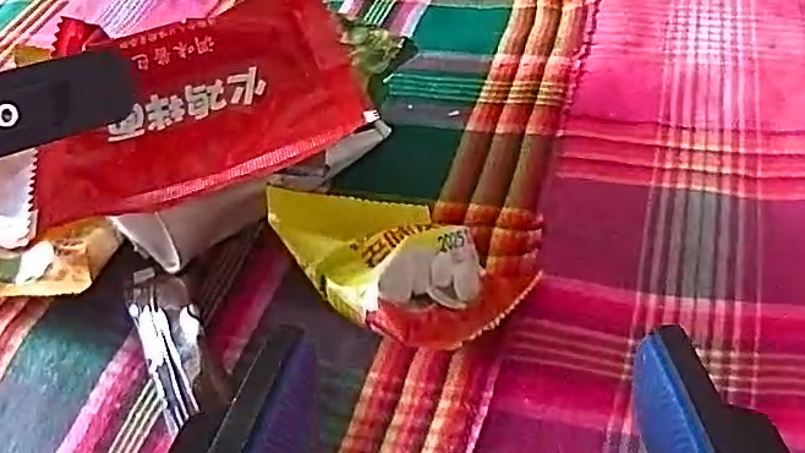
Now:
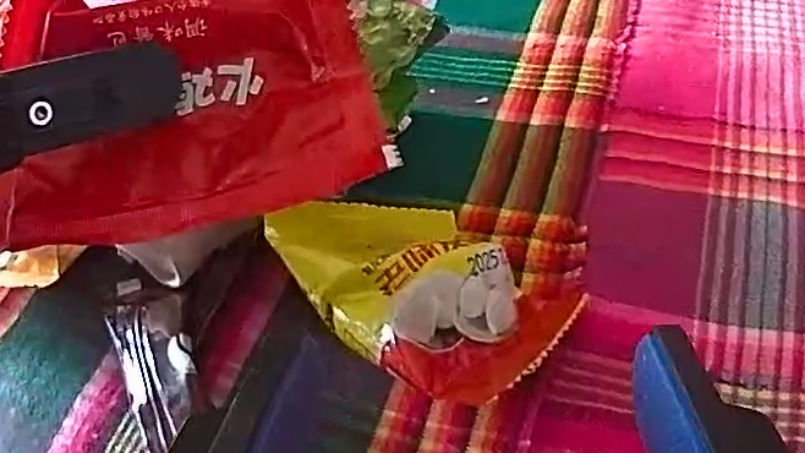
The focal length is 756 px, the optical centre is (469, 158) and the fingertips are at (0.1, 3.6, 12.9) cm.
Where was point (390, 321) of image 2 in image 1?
[373, 285]
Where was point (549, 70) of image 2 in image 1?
[513, 86]
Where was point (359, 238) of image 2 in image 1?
[347, 222]
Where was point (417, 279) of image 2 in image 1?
[396, 253]
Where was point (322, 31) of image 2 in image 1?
[314, 45]
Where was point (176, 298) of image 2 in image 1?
[183, 279]
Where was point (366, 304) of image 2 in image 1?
[353, 273]
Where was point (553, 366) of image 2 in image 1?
[513, 330]
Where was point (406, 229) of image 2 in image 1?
[388, 216]
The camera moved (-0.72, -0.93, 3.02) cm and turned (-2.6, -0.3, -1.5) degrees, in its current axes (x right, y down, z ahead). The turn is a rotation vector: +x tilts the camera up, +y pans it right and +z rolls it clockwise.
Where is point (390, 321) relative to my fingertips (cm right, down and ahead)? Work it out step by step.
In image 1: (373, 285)
Lens distortion: small
With the camera's turn undone = (373, 285) rotated by (2.6, 0.3, 1.5) degrees = (375, 247)
Parallax in y = 247 - 321 = -74 px
Pixels from centre = 247 - 158 = 89 px
Depth = (focal length · move down - pixels from centre · move ahead) / parallax = (756 · (-0.93) - 89 · 3.02) / (-74) = (-703.08 - 268.78) / (-74) = -971.86 / (-74) = 13.1 cm
Right of the camera = (x - centre x) · depth / focal length = (390 - 469) · 13.1 / 756 = -1.4 cm
Down from the camera = (y - centre y) · depth / focal length = (321 - 158) · 13.1 / 756 = 2.8 cm
From the fingertips = (right, down, depth) - fingertips = (-1.4, 2.8, 13.1) - (0.1, 3.6, 12.9) = (-1.5, -0.8, 0.2) cm
Would the fingertips close on that exact spot? yes
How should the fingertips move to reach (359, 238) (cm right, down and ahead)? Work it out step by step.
In image 1: (347, 222)
Lens distortion: small
With the camera's turn undone = (347, 222) rotated by (2.6, 0.3, 1.5) degrees = (350, 184)
Parallax in y = 184 - 238 = -54 px
Pixels from centre = 184 - 158 = 26 px
Depth = (focal length · move down - pixels from centre · move ahead) / parallax = (756 · (-0.93) - 26 · 3.02) / (-54) = (-703.08 - 78.52) / (-54) = -781.6 / (-54) = 14.5 cm
Right of the camera = (x - centre x) · depth / focal length = (359 - 469) · 14.5 / 756 = -2.1 cm
Down from the camera = (y - centre y) · depth / focal length = (238 - 158) · 14.5 / 756 = 1.5 cm
From the fingertips = (right, down, depth) - fingertips = (-2.1, 1.5, 14.5) - (0.1, 3.6, 12.9) = (-2.2, -2.1, 1.6) cm
Would the fingertips close on that exact spot? no
